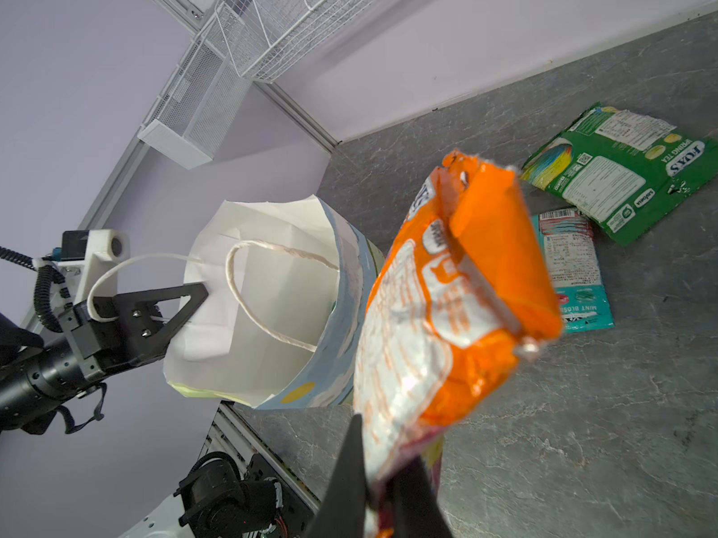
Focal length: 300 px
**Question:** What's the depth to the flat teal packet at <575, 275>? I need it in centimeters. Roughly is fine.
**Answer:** ~31 centimeters

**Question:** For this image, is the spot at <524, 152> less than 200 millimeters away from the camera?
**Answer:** no

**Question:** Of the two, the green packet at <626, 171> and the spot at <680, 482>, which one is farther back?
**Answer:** the green packet at <626, 171>

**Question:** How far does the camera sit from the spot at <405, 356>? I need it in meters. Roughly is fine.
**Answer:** ~0.06 meters

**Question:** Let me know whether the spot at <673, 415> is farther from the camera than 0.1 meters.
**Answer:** yes

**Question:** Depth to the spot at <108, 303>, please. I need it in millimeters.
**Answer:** ~312 millimeters

